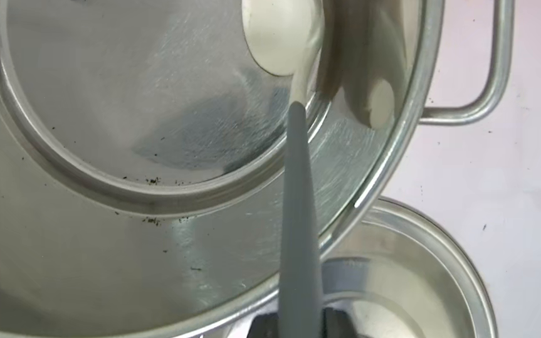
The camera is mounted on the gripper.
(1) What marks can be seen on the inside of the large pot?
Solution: There are small dark specks scattered on the metal, along with some fine scratches.
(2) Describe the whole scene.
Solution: A large shiny metal pot with a loop handle sits on a pale surface, with a second round metal item partly beneath its rim in the view. A utensil with a grey handle and a cream head reaches into the pot. Small dark bits are scattered inside the pot, and dark gripper parts show at the bottom edge.
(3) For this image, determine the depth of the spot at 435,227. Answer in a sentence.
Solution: Relative to the camera, the spot at 435,227 sits at a depth of 34.8cm.
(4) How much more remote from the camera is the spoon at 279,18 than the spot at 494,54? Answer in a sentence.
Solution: The distance from the camera to the spoon at 279,18 exceeds that to the spot at 494,54 by 10.5cm.
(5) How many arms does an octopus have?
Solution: An octopus has eight arms.
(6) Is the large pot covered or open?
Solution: It is open, with its inside in plain view.
